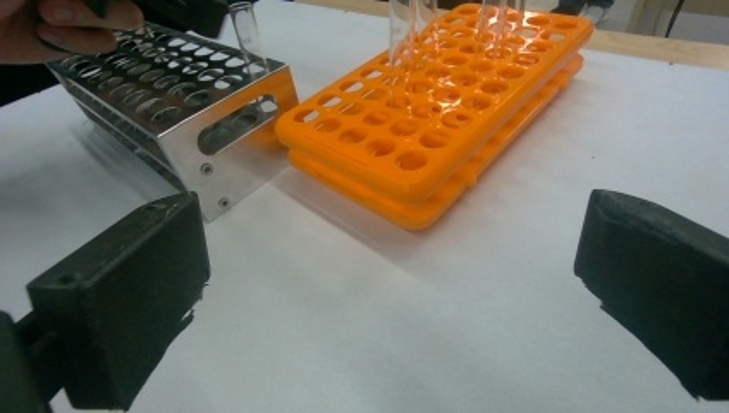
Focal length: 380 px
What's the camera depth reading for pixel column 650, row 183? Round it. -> Around 9 inches.
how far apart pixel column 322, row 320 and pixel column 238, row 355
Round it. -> Around 2 inches.
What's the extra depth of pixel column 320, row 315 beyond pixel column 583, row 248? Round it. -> Around 5 inches.
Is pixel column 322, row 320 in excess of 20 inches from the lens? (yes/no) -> No.
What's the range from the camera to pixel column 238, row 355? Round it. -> Around 7 inches.
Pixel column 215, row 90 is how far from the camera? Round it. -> Around 10 inches.
